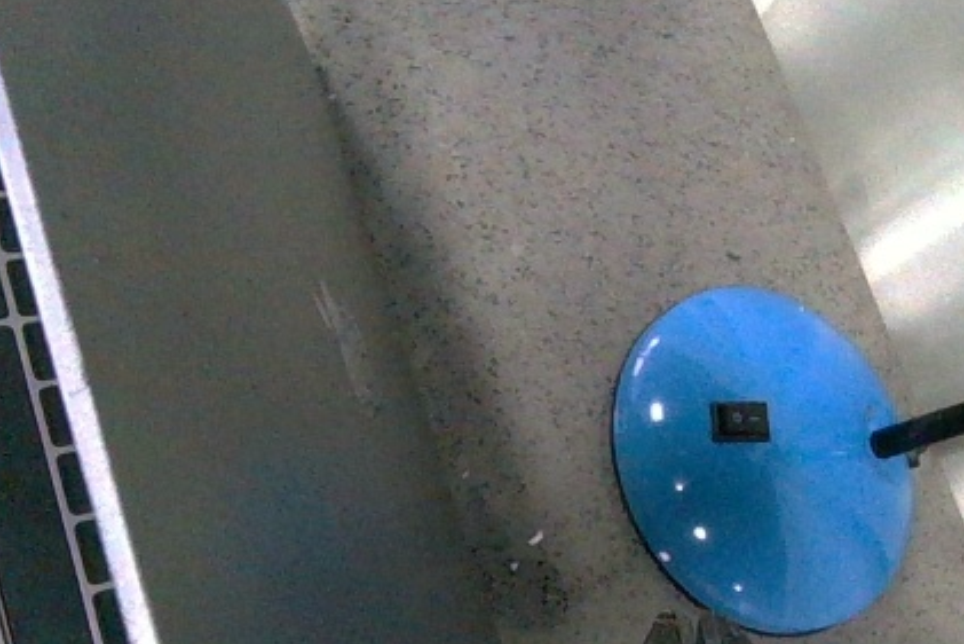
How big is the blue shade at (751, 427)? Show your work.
Actual size ~ 13.8 cm
Endpoints: (713, 292), (810, 631)
Apparent size = sqrt((810 - 713)**2 + (631 - 292)**2) = 353 px
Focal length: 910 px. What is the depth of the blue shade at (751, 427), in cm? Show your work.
Depth = focal length * actual size / apparent size = 910 * 13.8 / 353 = 35.6 cm
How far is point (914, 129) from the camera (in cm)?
46.9
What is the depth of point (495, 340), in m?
0.327
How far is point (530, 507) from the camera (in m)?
0.313
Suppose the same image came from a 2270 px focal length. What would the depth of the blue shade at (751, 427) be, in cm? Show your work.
Depth = focal length * actual size / apparent size = 2270 * 13.8 / 353 = 88.7 cm
